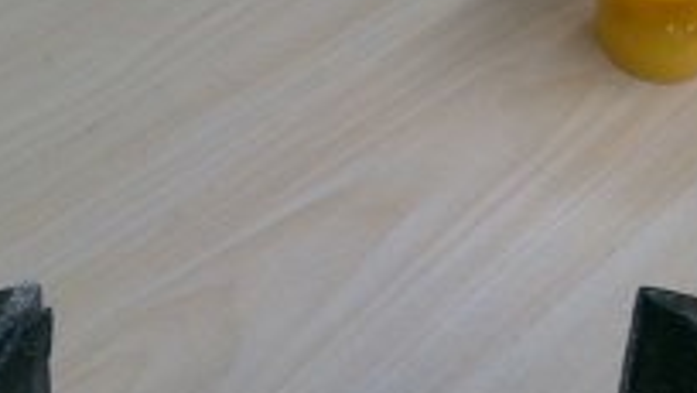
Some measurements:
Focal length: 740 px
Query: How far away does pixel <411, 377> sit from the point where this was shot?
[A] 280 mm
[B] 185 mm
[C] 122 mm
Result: [B] 185 mm
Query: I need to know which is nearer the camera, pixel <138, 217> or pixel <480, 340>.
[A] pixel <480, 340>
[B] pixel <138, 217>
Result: [A] pixel <480, 340>
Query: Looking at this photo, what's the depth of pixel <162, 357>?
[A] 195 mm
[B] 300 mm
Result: [A] 195 mm
